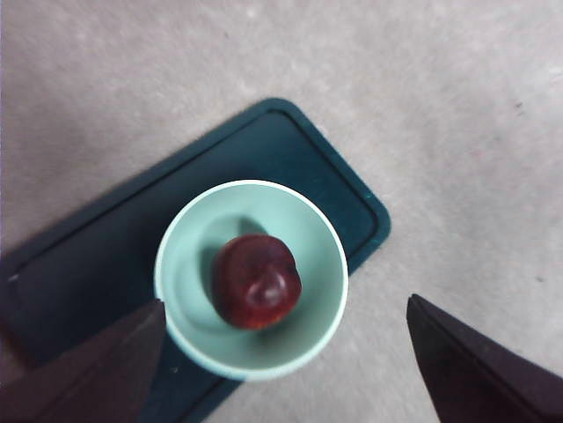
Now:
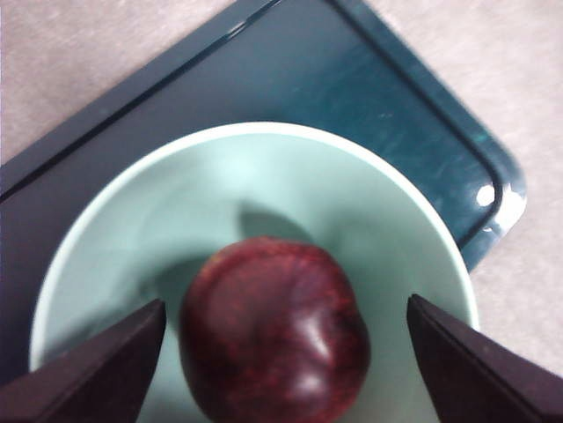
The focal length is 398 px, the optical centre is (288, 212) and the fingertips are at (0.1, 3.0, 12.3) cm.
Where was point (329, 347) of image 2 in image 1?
[283, 278]
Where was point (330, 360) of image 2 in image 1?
[282, 283]
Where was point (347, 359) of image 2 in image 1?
[291, 285]
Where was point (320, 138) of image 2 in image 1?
[281, 188]
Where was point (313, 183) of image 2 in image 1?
[276, 210]
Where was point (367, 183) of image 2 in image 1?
[303, 212]
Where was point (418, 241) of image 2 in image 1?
[325, 241]
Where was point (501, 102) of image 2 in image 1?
[382, 177]
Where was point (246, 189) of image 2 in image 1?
[243, 213]
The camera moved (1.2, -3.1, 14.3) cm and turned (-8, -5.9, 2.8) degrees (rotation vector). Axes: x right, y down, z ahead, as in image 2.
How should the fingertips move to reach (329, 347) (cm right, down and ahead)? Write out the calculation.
Match in image 1: (283, 278)
Lens distortion: small
With the camera's turn undone = (283, 278) rotated by (8, 5.9, -2.8) degrees = (326, 221)
Shift in y = 221 - 347 = -126 px
Pixels from centre = 221 - 212 = 9 px
Depth = (focal length · move down - pixels from centre · move ahead) / shift = (398 · (-3.1) - 9 · 14.3) / (-126) = (-1233.8 - 128.7) / (-126) = -1362.5 / (-126) = 10.8 cm
Right of the camera = (x - centre x) · depth / focal length = (329 - 288) · 10.8 / 398 = 1.1 cm
Down from the camera = (y - centre y) · depth / focal length = (347 - 212) · 10.8 / 398 = 3.7 cm
From the fingertips = (right, down, depth) - fingertips = (1.1, 3.7, 10.8) - (0.1, 3.0, 12.3) = (1.0, 0.7, -1.5) cm
Would the fingertips close on that exact spot? yes
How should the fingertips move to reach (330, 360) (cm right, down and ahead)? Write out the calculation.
Match in image 1: (282, 283)
Lens distortion: small
With the camera's turn undone = (282, 283) rotated by (8, 5.9, -2.8) degrees = (325, 226)
Shift in y = 226 - 360 = -134 px
Pixels from centre = 226 - 212 = 14 px
Depth = (focal length · move down - pixels from centre · move ahead) / shift = (398 · (-3.1) - 14 · 14.3) / (-134) = (-1233.8 - 200.2) / (-134) = -1434 / (-134) = 10.7 cm
Right of the camera = (x - centre x) · depth / focal length = (330 - 288) · 10.7 / 398 = 1.1 cm
Down from the camera = (y - centre y) · depth / focal length = (360 - 212) · 10.7 / 398 = 4.0 cm
From the fingertips = (right, down, depth) - fingertips = (1.1, 4.0, 10.7) - (0.1, 3.0, 12.3) = (1.0, 1.0, -1.6) cm
Would the fingertips close on that exact spot? yes
